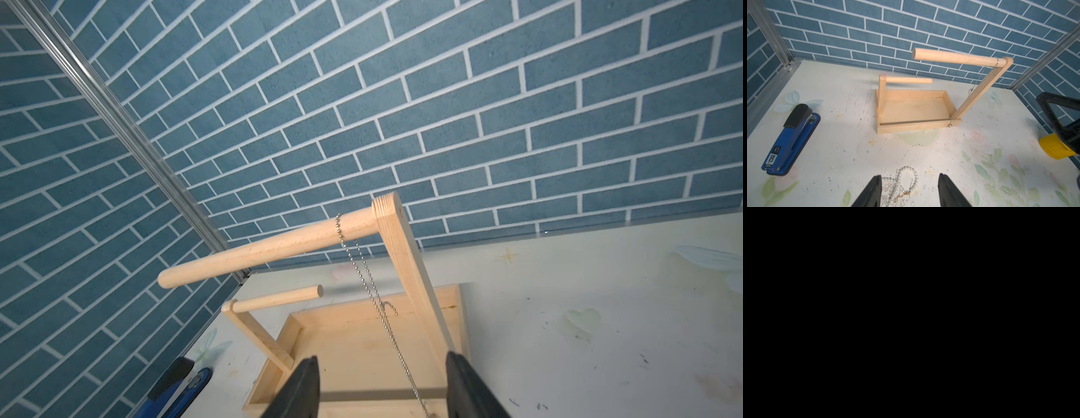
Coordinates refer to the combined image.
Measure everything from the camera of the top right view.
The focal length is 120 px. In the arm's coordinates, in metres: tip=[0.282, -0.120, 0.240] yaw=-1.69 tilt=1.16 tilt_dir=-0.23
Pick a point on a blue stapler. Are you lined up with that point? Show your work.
Blue stapler: pixel (792, 136)
Where the gripper would land, going straight down: (884, 198)
Offset right in the picture: about -0.224 m
Offset up in the picture: about 0.103 m
Picture right, in the arm's axes = (cos(yaw), sin(yaw)) = (cos(-1.69), sin(-1.69)) = (-0.119, -0.993)
Picture up, in the arm's axes = (-sin(yaw), cos(yaw)) = (0.993, -0.119)
Move = offset right * picture right + offset up * picture up = -0.224 * (-0.119, -0.993) + 0.103 * (0.993, -0.119) = (0.129, 0.210) m
New position = tip + move = (0.282, -0.120) + (0.129, 0.210) = (0.411, 0.090) m
Distance to move = sqrt(0.129^2 + 0.210^2) = 0.246 m
Lined up (within 0.02 m)? 0.246 >= 0.02, so no
